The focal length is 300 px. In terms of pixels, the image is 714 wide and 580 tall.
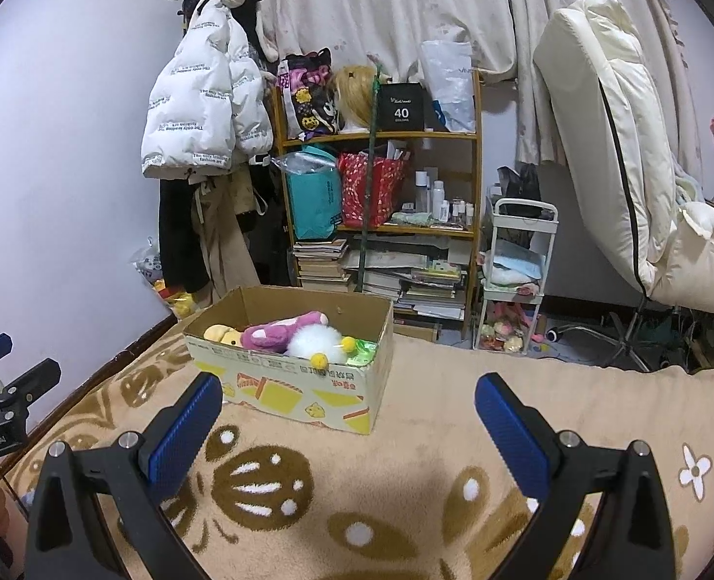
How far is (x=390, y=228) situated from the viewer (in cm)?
101.0

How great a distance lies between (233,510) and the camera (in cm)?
23.5

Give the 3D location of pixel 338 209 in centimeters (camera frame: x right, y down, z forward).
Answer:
(-6.5, -28.3, 103.5)

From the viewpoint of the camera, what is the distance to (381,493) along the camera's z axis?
259 millimetres

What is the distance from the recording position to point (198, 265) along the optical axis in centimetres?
105.1

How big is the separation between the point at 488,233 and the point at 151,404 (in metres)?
1.067

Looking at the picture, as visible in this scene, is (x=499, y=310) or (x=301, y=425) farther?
(x=499, y=310)

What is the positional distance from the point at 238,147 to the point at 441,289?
2.890 ft

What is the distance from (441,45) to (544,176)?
63.8 centimetres

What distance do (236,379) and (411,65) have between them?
106.1cm

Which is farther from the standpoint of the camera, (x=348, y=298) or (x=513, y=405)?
(x=348, y=298)

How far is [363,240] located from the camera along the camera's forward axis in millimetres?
957

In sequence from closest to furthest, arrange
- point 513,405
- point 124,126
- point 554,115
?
1. point 513,405
2. point 554,115
3. point 124,126

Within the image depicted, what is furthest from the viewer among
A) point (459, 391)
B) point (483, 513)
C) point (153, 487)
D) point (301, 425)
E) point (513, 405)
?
point (459, 391)

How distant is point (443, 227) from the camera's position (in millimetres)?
982

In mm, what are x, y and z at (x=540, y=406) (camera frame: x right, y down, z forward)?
(252, 159, 335)

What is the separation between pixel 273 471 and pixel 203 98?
0.920 m

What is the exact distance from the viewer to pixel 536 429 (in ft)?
0.227

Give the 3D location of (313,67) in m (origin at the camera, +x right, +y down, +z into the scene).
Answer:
(-0.140, -0.744, 0.799)

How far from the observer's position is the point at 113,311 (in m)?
0.955

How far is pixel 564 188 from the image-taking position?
37.69 inches

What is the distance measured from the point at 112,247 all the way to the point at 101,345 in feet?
1.352

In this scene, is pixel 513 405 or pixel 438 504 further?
pixel 438 504
